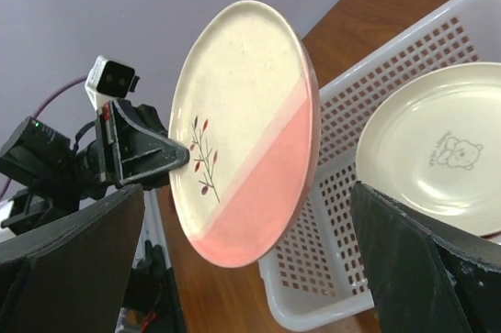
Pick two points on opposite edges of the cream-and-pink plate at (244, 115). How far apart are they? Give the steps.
Actual span ≈ 20.0 cm
Edges: (237, 266), (251, 1)
Apparent span = √((251 − 237)² + (266 − 1)²) = 265 px
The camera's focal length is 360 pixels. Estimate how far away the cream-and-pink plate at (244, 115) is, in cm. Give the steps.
Distance = focal length × actual span / apparent span = 360 × 20.0 / 265 = 27.2 cm
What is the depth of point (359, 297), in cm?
29.5
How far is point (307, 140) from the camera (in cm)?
21.2
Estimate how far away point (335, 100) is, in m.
0.46
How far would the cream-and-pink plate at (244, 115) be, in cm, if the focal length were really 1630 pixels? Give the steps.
Distance = focal length × actual span / apparent span = 1630 × 20.0 / 265 = 123.0 cm
